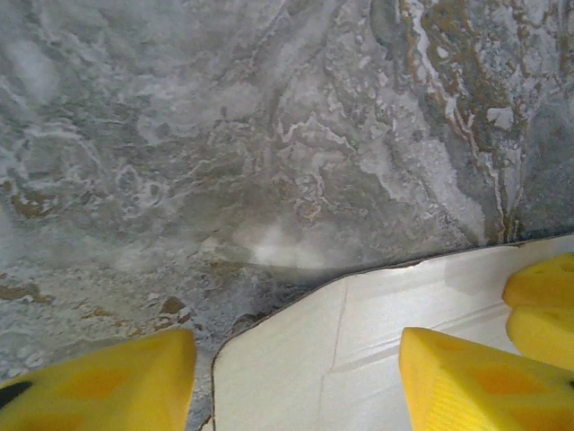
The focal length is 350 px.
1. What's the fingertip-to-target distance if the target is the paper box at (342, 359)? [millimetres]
Approximately 46mm.
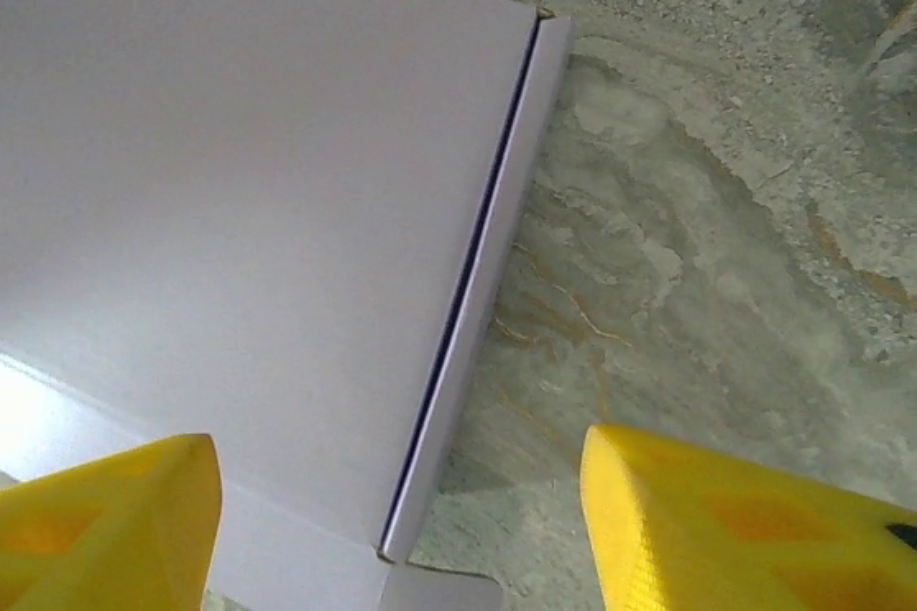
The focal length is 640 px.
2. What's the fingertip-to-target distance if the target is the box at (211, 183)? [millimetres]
Approximately 109mm.
